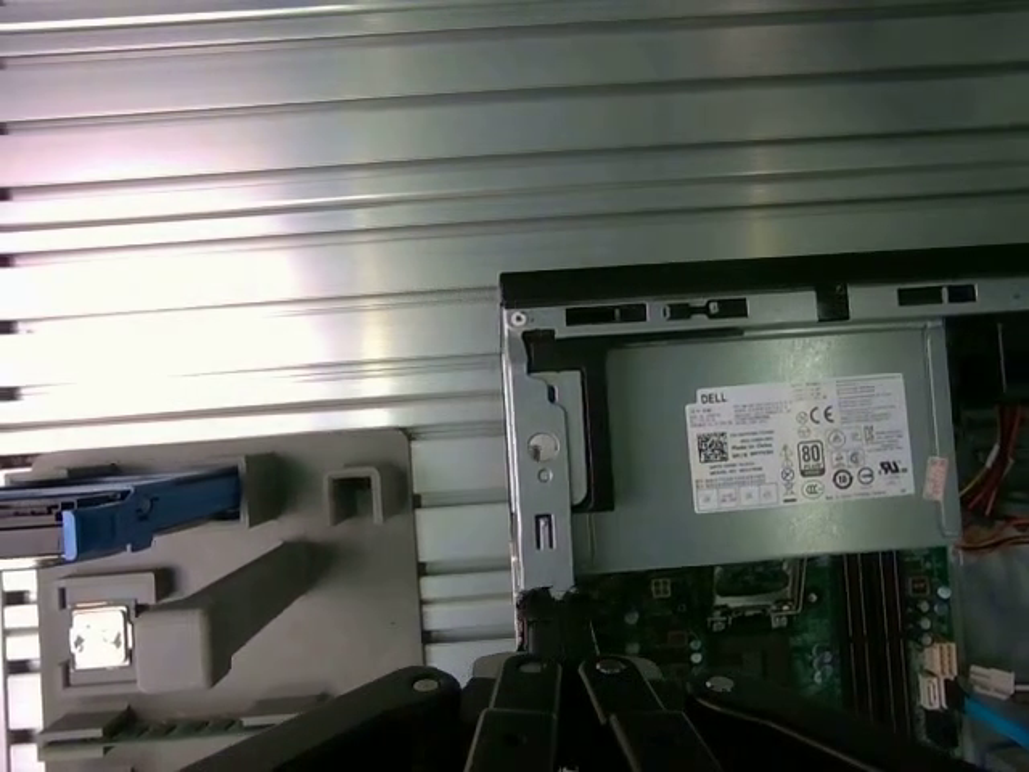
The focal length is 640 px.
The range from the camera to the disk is 24 cm.
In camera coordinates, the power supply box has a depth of 22 cm.
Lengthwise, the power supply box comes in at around 12 cm.
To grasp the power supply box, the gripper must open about 8 cm.
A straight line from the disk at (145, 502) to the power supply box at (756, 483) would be 23 cm long.
